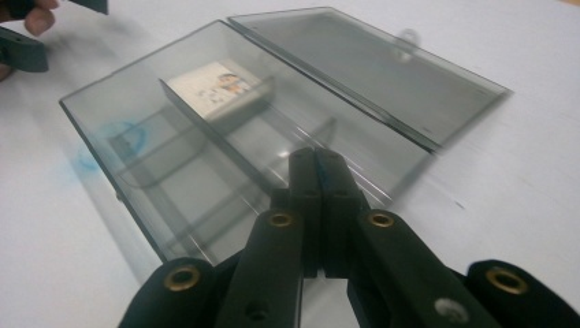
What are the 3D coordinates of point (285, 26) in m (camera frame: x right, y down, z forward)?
(-0.004, -0.135, 0.291)

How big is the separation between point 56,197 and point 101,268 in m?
0.067

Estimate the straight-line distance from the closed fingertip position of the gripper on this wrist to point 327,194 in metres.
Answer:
0.031

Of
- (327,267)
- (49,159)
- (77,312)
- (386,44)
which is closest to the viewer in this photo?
(327,267)

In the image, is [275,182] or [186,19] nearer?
[275,182]

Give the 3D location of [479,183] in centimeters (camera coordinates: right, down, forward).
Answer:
(11.6, 1.2, 18.1)

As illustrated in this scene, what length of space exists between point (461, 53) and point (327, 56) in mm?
114

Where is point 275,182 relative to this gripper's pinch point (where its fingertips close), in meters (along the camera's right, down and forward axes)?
(-0.018, 0.005, 0.077)

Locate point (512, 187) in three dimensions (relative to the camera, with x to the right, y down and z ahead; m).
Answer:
(0.135, 0.015, 0.178)

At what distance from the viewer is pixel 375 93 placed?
0.231m

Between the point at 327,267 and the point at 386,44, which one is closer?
the point at 327,267

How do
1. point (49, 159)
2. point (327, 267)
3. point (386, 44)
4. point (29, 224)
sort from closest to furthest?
point (327, 267) → point (29, 224) → point (49, 159) → point (386, 44)

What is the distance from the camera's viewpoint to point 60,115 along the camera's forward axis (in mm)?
238

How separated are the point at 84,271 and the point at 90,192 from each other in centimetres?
5.3

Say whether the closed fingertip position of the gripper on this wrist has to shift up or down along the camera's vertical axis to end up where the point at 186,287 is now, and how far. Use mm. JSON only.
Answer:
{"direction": "down", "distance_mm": 17}

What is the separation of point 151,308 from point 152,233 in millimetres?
135

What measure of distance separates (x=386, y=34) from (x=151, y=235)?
256 millimetres

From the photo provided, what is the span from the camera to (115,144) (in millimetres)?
216

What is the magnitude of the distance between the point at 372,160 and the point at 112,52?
0.262 metres

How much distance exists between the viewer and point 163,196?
7.40 inches

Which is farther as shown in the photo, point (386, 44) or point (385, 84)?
point (386, 44)

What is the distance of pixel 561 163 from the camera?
7.35 inches

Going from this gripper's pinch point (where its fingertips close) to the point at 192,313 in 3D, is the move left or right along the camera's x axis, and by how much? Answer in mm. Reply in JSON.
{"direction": "left", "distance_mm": 26}

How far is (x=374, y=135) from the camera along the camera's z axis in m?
0.207

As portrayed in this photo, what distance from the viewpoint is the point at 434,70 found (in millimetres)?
243

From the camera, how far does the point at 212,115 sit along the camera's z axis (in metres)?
0.203

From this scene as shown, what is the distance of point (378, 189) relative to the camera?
0.183 metres
